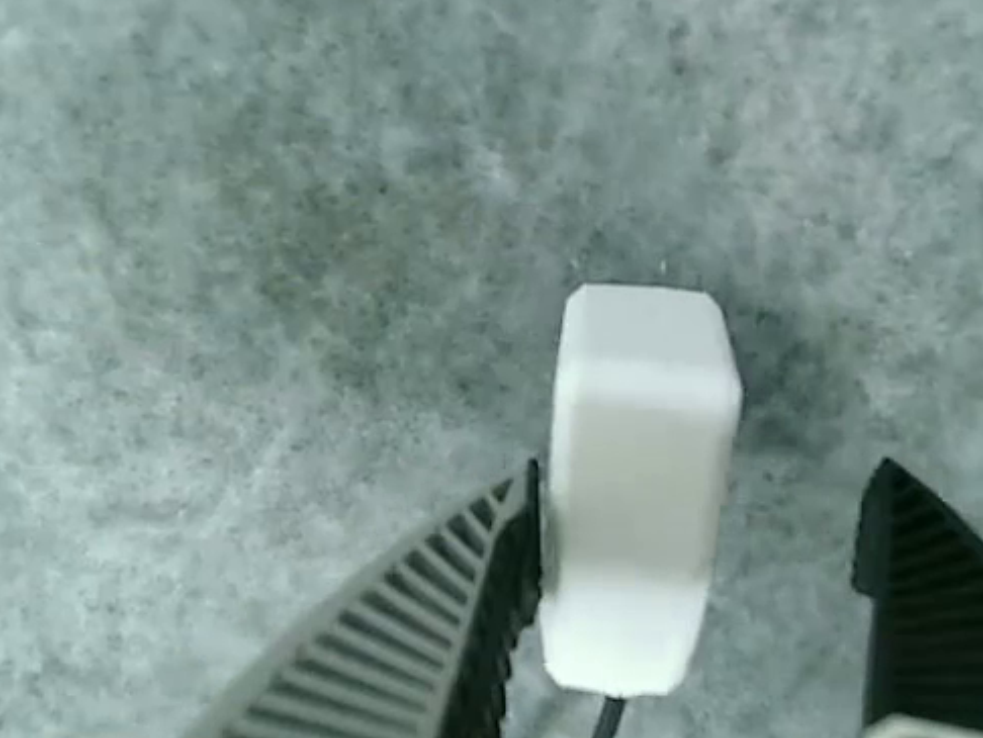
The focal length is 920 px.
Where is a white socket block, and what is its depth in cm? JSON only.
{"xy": [636, 464], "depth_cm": 10.5}
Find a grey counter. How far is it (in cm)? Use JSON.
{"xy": [294, 98], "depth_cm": 11.8}
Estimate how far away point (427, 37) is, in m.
0.114
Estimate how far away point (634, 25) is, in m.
0.112
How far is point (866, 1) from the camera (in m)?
0.109
